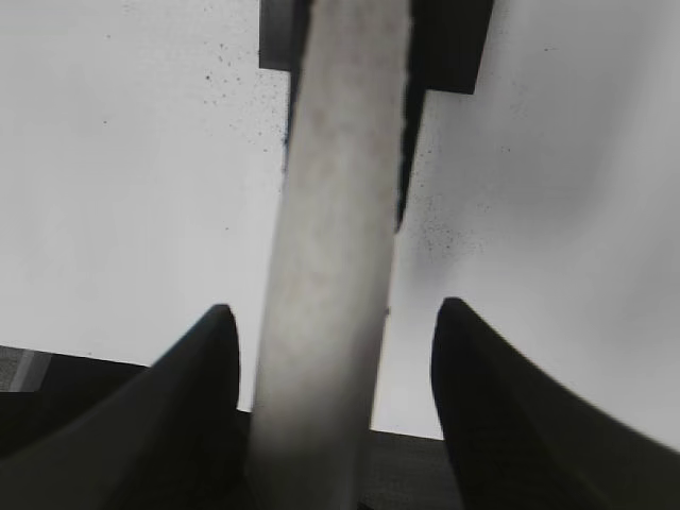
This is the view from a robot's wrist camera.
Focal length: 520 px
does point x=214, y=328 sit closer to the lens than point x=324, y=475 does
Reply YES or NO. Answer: NO
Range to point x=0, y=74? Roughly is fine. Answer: Roughly 20 centimetres
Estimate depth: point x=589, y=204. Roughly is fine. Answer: Roughly 21 centimetres
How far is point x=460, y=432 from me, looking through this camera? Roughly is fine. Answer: Roughly 10 centimetres
